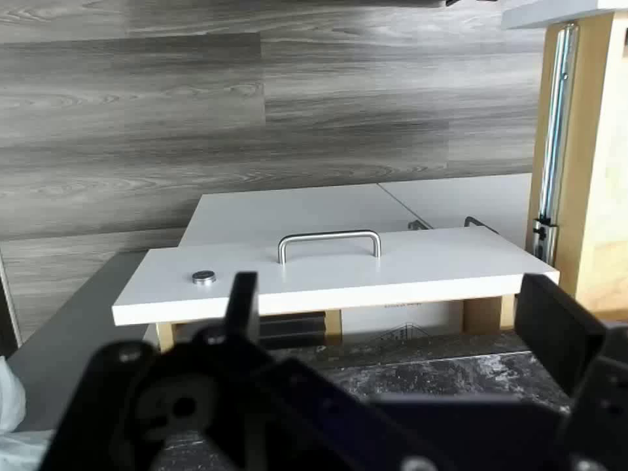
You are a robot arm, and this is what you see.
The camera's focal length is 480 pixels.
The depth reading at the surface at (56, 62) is 111.3 centimeters.
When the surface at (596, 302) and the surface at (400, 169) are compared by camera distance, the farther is the surface at (400, 169).
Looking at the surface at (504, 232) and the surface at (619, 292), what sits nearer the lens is the surface at (619, 292).
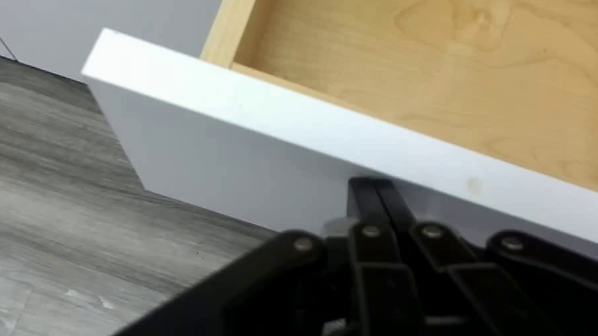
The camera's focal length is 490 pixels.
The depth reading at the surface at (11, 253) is 84.9 centimeters.
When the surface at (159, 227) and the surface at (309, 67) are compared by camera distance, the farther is the surface at (159, 227).
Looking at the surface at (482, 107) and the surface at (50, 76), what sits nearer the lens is the surface at (482, 107).
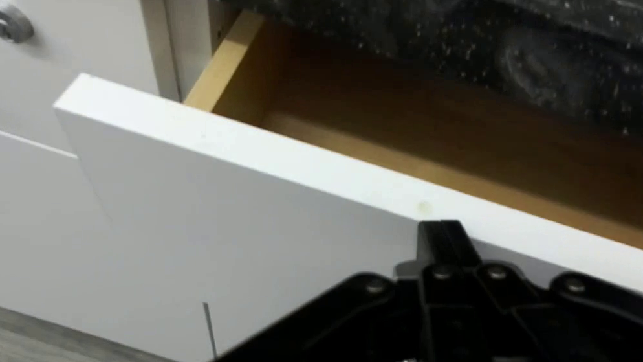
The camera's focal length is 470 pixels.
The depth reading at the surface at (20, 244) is 53.5 centimeters.
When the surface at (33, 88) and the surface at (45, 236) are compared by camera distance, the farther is the surface at (45, 236).
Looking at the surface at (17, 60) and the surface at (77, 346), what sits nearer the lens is the surface at (17, 60).
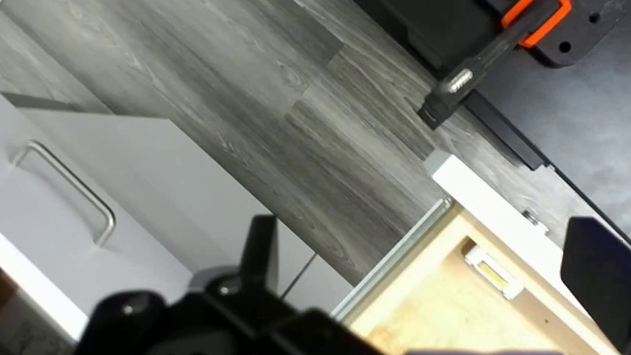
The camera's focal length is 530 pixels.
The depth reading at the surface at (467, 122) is 110.5 centimeters.
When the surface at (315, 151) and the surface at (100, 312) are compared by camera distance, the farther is the surface at (315, 151).
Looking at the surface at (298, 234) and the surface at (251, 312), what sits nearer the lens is the surface at (251, 312).
